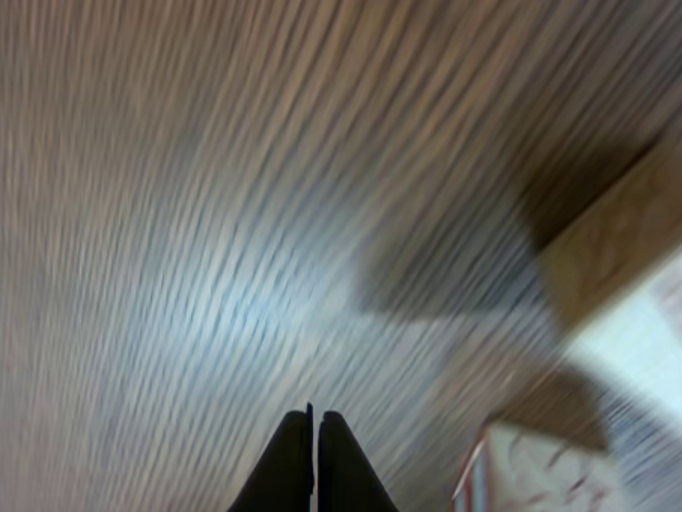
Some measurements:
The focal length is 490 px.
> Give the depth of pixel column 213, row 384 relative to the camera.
5.4 in
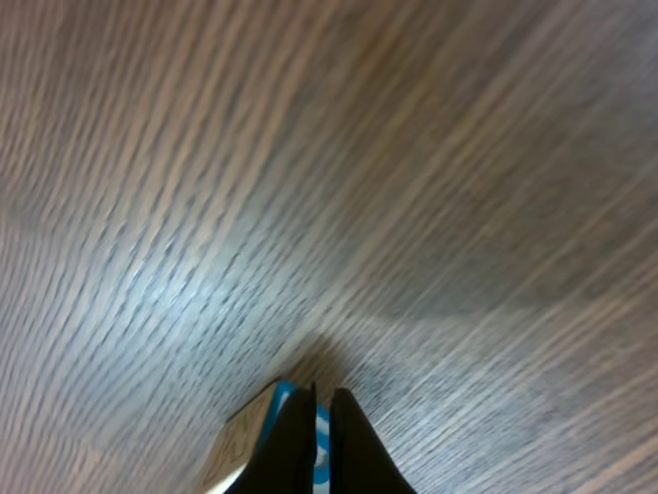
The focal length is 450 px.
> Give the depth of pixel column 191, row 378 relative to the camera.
5.2 in
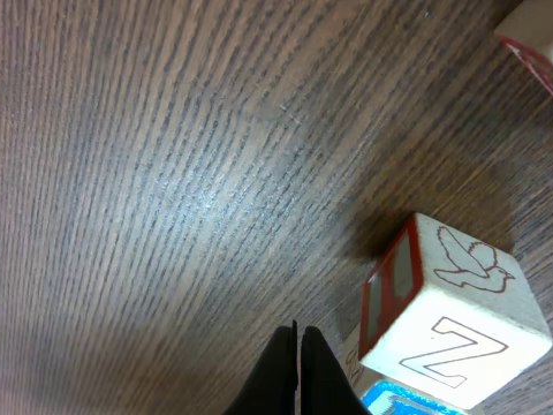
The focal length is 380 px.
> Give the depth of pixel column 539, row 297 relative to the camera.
3.9 in
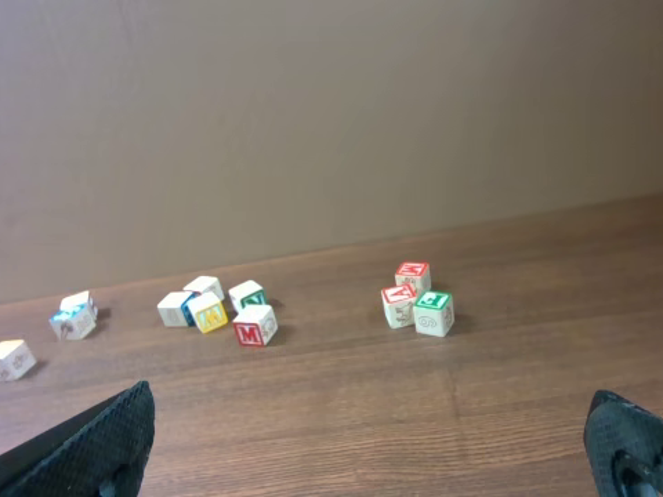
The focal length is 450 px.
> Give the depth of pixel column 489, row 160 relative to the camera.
23.4 in
